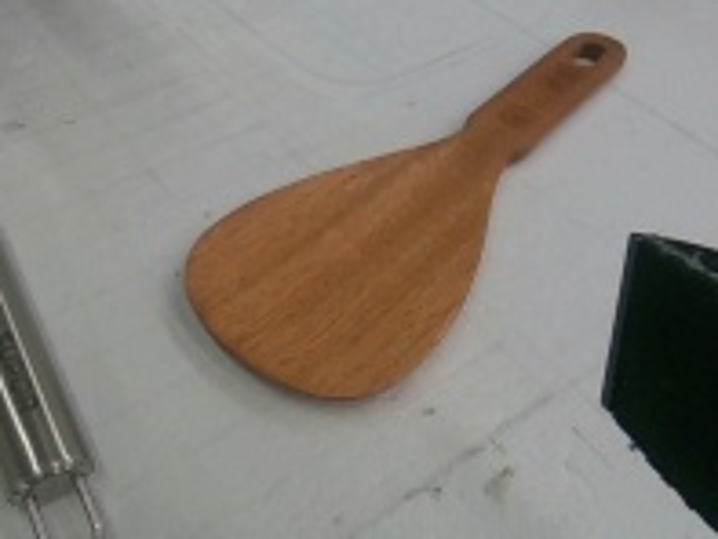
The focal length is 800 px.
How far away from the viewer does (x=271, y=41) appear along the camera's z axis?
32.4cm

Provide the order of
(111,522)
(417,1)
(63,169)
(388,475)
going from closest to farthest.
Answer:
1. (111,522)
2. (388,475)
3. (63,169)
4. (417,1)

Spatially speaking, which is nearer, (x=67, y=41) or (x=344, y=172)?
(x=344, y=172)

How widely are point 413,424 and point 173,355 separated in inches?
2.66

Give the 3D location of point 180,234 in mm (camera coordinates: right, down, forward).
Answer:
(-57, -11, 248)

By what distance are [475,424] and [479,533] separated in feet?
0.099

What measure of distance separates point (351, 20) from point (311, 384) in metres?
0.191

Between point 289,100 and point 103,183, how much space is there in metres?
0.081

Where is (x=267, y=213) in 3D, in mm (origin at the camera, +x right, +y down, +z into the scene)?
(-29, -18, 248)

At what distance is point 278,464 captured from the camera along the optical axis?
0.203 metres

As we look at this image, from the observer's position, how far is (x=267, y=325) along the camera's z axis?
22.0 cm

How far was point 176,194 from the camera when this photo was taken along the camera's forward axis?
25.9 centimetres

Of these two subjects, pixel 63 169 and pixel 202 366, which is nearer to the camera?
pixel 202 366

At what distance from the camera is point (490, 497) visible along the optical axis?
20.8 centimetres

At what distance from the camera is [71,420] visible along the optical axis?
19.1 cm

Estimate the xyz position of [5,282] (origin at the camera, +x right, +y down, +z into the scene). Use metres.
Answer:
(-0.099, 0.004, 0.209)

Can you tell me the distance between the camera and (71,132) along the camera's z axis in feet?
0.890

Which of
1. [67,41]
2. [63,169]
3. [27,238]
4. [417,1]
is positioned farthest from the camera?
[417,1]

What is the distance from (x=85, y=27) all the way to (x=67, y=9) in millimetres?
16

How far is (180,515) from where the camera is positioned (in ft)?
0.620

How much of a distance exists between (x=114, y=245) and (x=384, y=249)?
0.084m

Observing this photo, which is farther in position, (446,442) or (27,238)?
(27,238)

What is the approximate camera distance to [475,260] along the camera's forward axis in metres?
0.250
